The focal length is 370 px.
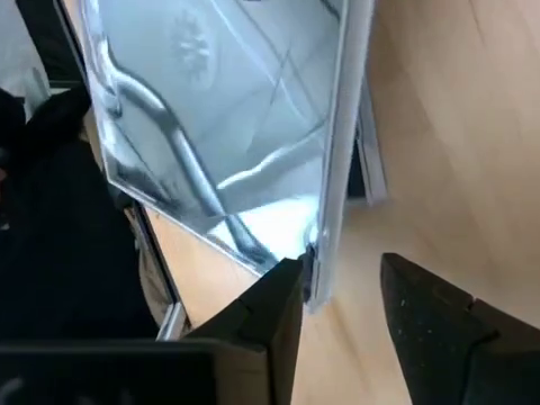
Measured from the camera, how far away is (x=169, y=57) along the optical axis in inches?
5.36

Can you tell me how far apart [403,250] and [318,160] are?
0.039 m

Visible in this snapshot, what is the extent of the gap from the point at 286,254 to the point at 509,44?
89mm

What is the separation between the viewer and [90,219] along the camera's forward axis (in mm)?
700

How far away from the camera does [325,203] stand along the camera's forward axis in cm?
10.8

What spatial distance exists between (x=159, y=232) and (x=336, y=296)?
0.139m

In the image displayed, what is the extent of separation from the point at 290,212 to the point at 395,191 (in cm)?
3.4

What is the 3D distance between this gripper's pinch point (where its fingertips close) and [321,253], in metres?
0.012

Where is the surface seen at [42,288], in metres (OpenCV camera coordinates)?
(-0.371, 0.142, 0.636)

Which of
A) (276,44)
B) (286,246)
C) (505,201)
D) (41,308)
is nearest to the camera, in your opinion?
(505,201)

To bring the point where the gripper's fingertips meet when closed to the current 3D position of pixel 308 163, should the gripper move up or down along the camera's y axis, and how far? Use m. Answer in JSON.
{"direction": "up", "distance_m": 0.031}

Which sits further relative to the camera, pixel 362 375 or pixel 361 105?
pixel 362 375

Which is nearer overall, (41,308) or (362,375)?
(362,375)

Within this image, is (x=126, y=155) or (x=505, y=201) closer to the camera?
(x=505, y=201)

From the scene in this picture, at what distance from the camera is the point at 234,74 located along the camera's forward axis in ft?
0.390

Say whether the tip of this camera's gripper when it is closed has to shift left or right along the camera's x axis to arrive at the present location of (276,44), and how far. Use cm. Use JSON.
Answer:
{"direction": "left", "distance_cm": 2.0}

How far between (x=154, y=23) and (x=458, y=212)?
4.76 inches

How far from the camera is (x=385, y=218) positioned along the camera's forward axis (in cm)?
11.3

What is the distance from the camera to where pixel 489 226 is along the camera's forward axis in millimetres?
90

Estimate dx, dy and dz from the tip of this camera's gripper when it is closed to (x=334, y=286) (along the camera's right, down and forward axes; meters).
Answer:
(0.003, 0.013, 0.030)

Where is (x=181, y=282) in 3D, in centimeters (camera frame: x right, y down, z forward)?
(-5.4, 5.0, 23.3)

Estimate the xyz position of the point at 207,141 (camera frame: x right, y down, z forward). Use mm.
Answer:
(-22, -22, 136)

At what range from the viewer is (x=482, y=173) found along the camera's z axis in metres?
0.089

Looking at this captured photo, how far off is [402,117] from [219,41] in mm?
62

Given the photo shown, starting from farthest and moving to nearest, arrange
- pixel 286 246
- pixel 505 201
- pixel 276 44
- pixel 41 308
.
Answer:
pixel 41 308, pixel 286 246, pixel 276 44, pixel 505 201

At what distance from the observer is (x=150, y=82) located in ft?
0.482

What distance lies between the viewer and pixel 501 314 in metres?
0.064
